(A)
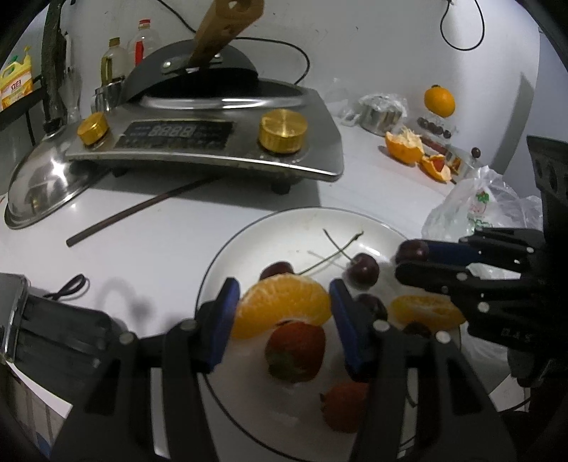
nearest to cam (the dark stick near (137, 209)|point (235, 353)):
Point (235, 353).
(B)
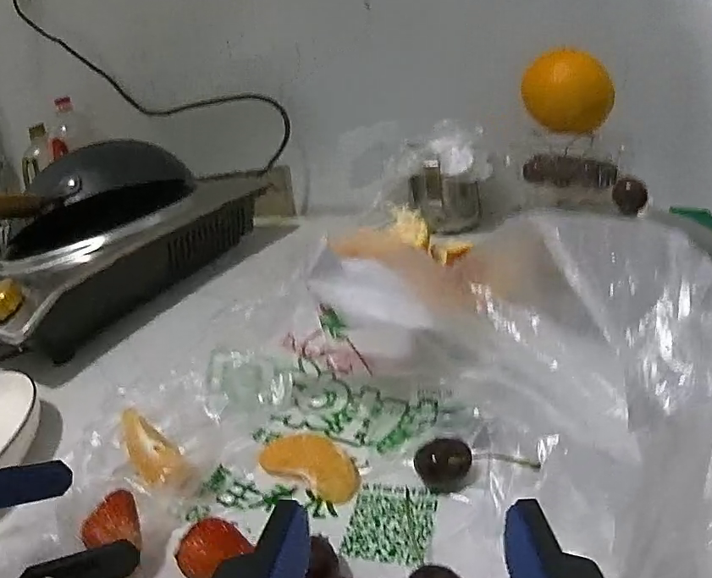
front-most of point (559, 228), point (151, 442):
Point (559, 228).
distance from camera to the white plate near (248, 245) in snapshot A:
149 millimeters.
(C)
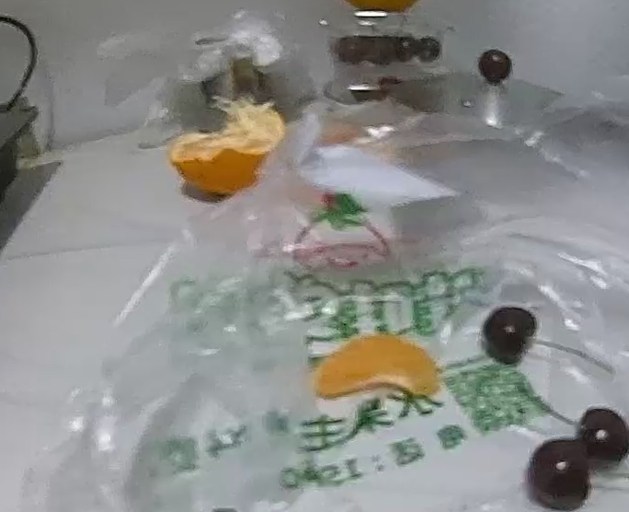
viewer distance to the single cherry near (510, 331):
268 millimeters.
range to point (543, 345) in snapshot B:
185 millimeters.
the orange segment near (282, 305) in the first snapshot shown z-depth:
107 millimeters.
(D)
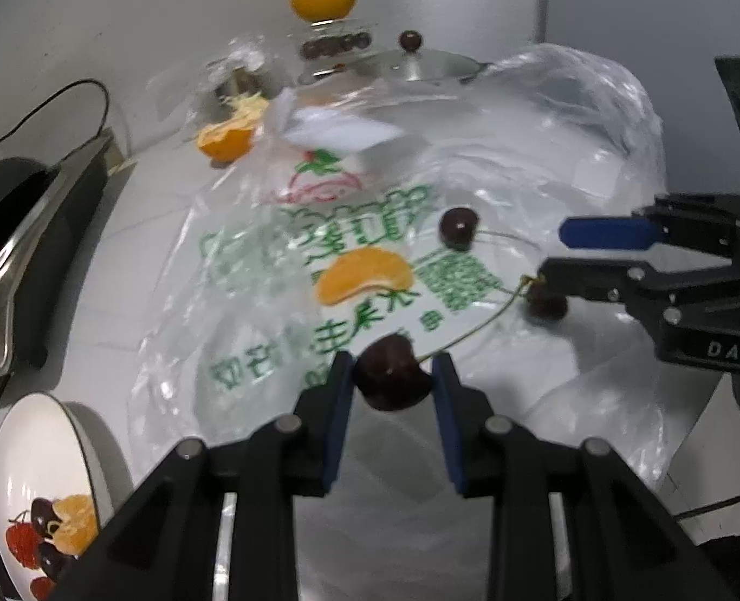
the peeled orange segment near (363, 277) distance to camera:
197 millimeters.
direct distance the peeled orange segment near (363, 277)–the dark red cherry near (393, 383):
99 millimeters.
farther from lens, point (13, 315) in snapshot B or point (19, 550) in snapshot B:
Point (13, 315) in snapshot B.
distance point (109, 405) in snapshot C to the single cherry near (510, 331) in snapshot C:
191 millimeters.
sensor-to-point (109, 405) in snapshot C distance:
208 millimeters.
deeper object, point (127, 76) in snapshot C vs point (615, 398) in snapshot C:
Point (127, 76) in snapshot C.
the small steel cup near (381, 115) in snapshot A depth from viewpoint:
468 millimeters.
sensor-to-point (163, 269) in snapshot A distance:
154 millimeters.
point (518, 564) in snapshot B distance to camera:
94 millimeters.
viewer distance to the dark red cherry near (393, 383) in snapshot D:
109 millimeters.
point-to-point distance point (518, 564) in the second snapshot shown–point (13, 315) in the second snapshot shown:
458 millimeters.
